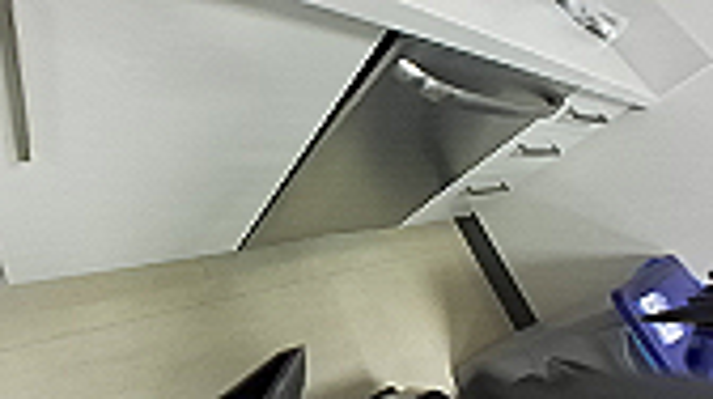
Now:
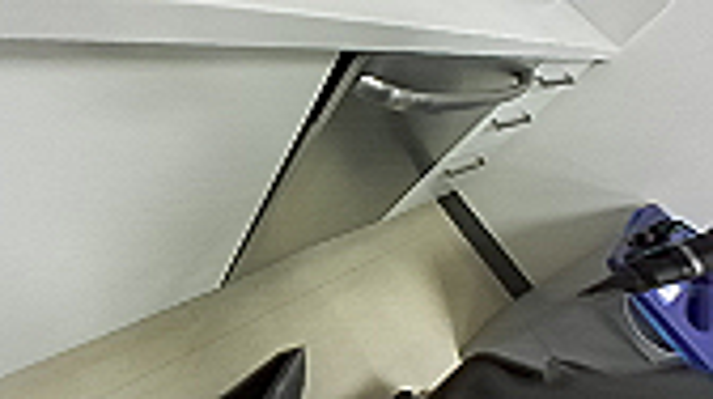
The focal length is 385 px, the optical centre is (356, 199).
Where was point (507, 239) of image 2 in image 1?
[519, 271]
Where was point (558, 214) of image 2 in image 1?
[574, 253]
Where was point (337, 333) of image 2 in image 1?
[336, 321]
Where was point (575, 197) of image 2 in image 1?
[594, 238]
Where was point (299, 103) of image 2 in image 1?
[341, 75]
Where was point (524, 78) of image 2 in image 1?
[556, 102]
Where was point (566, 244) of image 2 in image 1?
[578, 284]
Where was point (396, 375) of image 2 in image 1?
[386, 374]
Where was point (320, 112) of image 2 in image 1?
[358, 88]
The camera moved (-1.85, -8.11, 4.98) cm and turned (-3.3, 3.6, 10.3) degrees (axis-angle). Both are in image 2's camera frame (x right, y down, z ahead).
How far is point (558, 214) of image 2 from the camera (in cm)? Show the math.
In image 1: (574, 253)
Lens distortion: small
With the camera's turn undone = (574, 253) rotated by (3.3, -3.6, -10.3) degrees = (546, 193)
Parallax in y = 193 − 214 = -21 px
Pixels from centre = 193 − 199 = -6 px
Depth = (focal length × move down − pixels from centre × move ahead) ÷ parallax = (385 × (-8.11) − (-6) × 4.98) ÷ (-21) = (-3122.35 − (-29.88)) ÷ (-21) = -3092.47 ÷ (-21) = 147.3 cm
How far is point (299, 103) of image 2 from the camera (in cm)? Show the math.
In image 1: (341, 75)
Lens distortion: small
With the camera's turn undone = (341, 75) rotated by (3.3, -3.6, -10.3) degrees = (292, 56)
Parallax in y = 56 − 103 = -47 px
Pixels from centre = 56 − 199 = -143 px
Depth = (focal length × move down − pixels from centre × move ahead) ÷ parallax = (385 × (-8.11) − (-143) × 4.98) ÷ (-47) = (-3122.35 − (-712.14)) ÷ (-47) = -2410.21 ÷ (-47) = 51.3 cm
